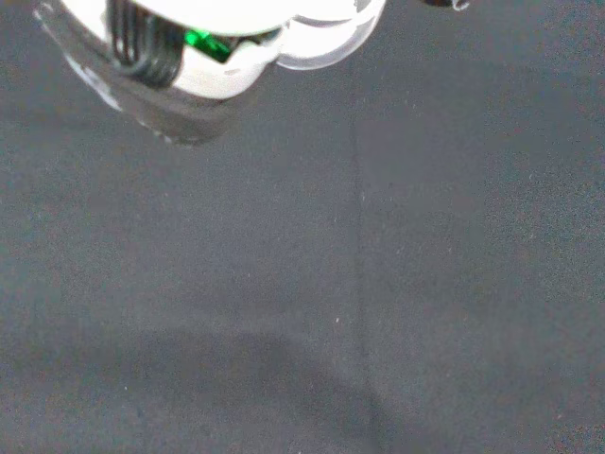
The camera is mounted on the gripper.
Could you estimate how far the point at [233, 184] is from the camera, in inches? Approx. 16.7 in.
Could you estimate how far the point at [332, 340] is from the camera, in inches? Approx. 13.7 in.
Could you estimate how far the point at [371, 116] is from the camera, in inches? Approx. 19.9 in.
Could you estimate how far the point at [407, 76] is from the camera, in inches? Approx. 22.0 in.
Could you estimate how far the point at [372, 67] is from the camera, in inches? Approx. 22.0 in.
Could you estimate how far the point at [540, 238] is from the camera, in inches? Approx. 17.1 in.
